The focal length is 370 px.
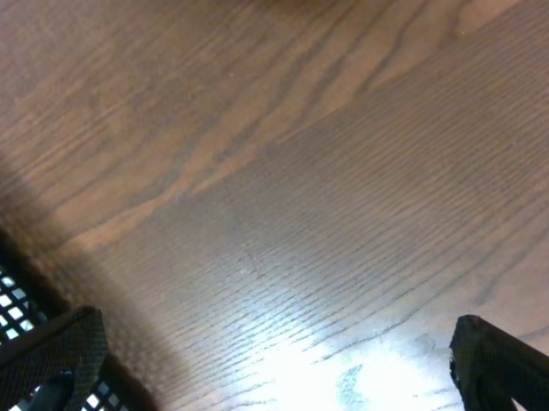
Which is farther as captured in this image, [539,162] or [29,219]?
[29,219]

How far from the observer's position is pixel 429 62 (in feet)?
0.842

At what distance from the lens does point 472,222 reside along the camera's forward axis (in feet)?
0.883

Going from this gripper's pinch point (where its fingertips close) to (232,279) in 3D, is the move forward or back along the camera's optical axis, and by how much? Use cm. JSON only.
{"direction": "forward", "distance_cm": 19.3}

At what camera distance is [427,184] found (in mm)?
268

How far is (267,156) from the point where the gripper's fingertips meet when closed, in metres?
0.192

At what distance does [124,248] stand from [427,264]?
23.3 centimetres

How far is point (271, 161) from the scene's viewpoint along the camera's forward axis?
0.899 ft

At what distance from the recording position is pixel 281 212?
279 millimetres

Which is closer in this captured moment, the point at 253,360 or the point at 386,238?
the point at 386,238

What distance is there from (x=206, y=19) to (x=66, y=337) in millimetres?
244

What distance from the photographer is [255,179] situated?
27.7cm

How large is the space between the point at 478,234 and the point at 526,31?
0.144 metres

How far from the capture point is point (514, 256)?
27.0 cm

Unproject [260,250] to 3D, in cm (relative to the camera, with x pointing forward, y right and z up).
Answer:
(28.4, -1.1, -3.4)

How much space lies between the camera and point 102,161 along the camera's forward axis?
0.929ft

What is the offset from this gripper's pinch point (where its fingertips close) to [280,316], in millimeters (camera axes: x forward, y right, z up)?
(195, 5, -52)

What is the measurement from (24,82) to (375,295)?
31.1cm

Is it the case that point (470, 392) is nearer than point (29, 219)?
Yes

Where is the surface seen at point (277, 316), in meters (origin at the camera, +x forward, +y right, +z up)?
(0.290, 0.002, -0.087)

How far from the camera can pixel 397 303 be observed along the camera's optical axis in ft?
0.923

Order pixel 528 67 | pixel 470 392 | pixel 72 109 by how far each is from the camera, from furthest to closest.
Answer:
1. pixel 72 109
2. pixel 528 67
3. pixel 470 392

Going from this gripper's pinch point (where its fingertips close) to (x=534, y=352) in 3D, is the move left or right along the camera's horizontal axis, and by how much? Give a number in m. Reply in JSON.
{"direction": "right", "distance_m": 0.051}

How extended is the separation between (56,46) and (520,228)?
0.367m

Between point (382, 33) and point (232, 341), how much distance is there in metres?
0.256

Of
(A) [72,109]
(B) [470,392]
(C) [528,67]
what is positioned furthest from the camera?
(A) [72,109]

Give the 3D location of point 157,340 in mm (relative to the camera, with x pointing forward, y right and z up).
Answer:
(300, -95, -110)
